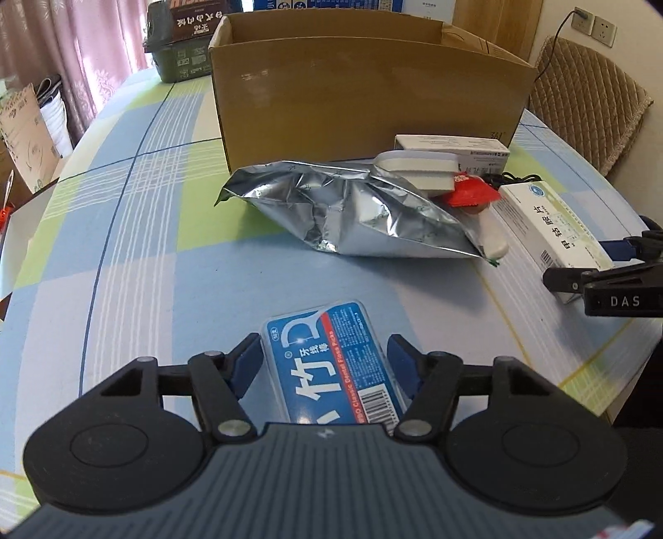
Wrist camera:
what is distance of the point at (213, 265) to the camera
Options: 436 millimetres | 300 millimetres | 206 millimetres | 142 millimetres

206 millimetres

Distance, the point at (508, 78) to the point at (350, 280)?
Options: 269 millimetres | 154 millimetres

269 millimetres

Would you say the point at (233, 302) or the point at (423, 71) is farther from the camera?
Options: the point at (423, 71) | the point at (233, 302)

the point at (423, 71)

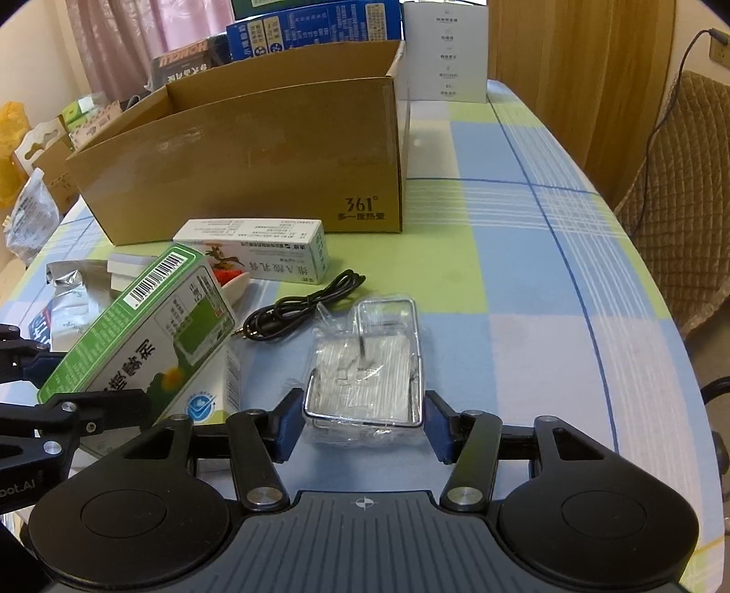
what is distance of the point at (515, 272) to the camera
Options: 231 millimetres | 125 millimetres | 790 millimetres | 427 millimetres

231 millimetres

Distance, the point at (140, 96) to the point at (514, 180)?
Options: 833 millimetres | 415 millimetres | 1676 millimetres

1676 millimetres

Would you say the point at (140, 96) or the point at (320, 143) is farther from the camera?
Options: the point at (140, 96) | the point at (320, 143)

the point at (140, 96)

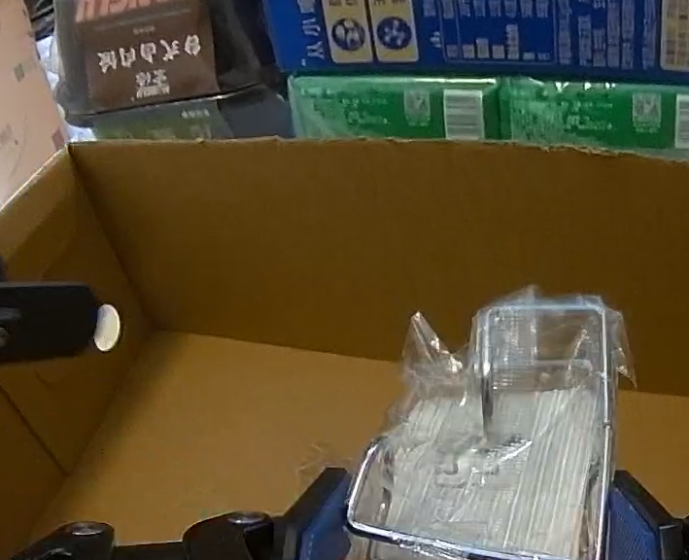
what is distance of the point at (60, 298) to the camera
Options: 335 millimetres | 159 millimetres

159 millimetres

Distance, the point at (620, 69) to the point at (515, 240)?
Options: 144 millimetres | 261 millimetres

144 millimetres

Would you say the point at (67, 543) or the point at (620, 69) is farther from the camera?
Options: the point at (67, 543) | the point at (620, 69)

the point at (620, 69)

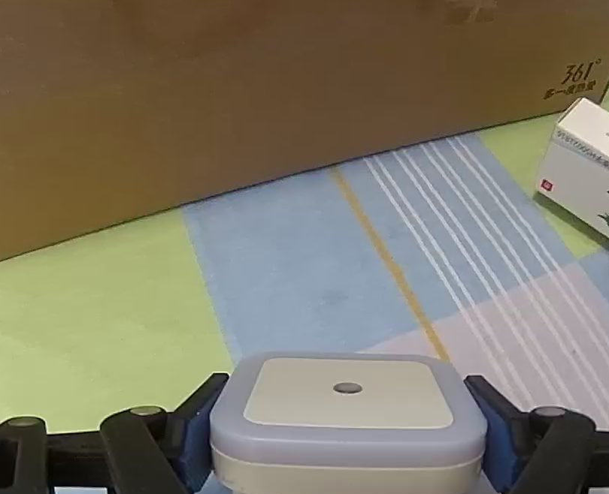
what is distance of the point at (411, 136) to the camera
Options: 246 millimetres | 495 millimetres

246 millimetres

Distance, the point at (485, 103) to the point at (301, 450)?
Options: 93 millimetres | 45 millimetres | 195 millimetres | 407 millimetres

195 millimetres

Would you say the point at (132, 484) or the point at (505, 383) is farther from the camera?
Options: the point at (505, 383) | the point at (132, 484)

the point at (505, 383)

